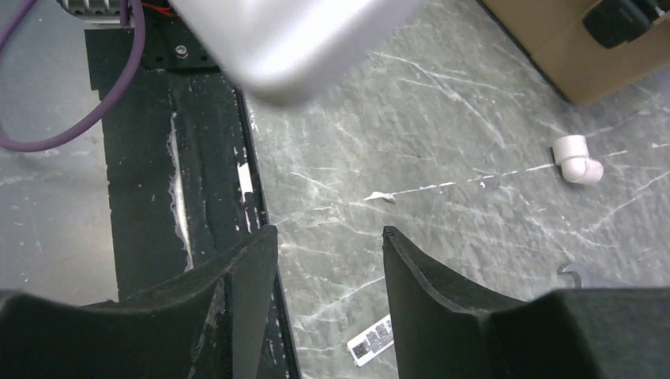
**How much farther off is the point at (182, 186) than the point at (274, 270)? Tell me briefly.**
Approximately 6.2 inches.

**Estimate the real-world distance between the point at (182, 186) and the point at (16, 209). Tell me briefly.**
About 4.6 inches.

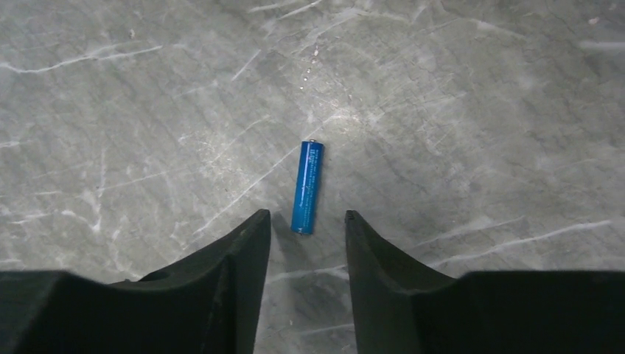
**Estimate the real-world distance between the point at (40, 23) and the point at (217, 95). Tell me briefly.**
About 4.3 inches.

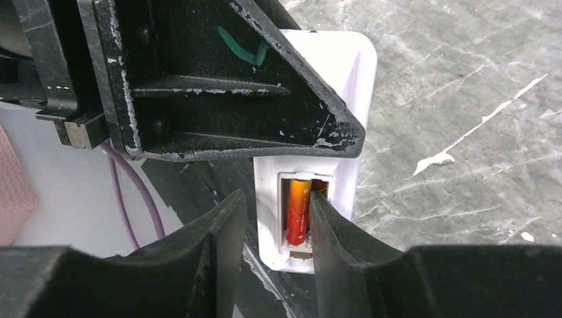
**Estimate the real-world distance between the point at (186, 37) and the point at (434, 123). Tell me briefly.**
About 8.3 inches.

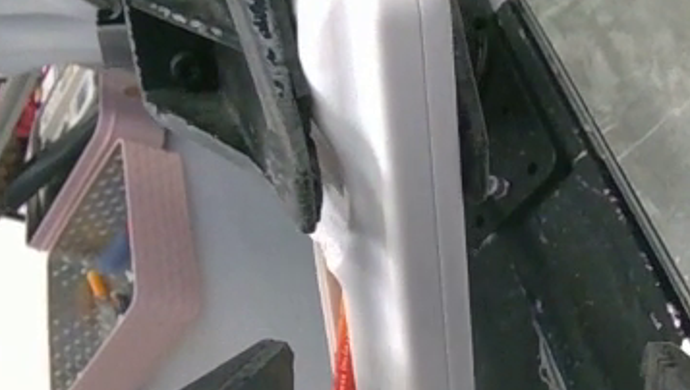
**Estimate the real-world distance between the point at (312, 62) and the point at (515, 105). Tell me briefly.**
About 11.6 inches.

